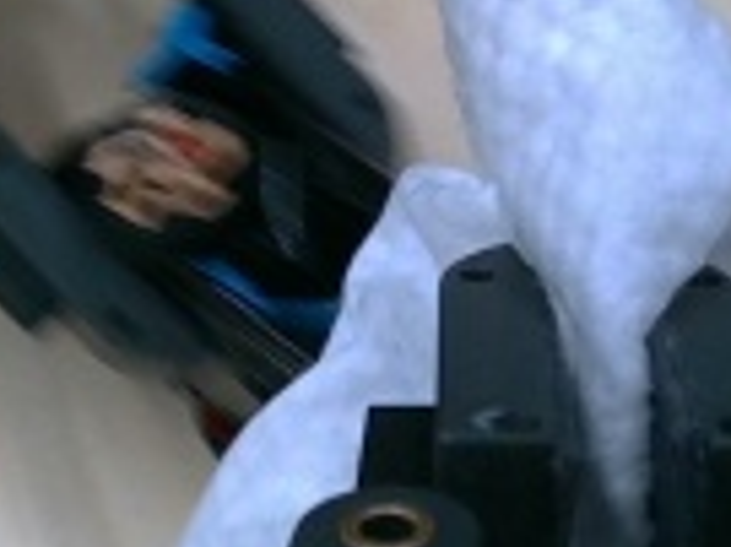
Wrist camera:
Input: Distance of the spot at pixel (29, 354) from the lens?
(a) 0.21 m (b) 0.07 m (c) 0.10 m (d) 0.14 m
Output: (a) 0.21 m
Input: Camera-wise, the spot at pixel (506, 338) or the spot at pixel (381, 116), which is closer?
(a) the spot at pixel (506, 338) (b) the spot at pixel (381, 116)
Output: (a) the spot at pixel (506, 338)
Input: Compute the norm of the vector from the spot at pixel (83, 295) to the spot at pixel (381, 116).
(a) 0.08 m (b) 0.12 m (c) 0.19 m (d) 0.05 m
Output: (d) 0.05 m
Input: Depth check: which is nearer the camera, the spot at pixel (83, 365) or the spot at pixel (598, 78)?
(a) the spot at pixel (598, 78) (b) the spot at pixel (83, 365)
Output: (a) the spot at pixel (598, 78)
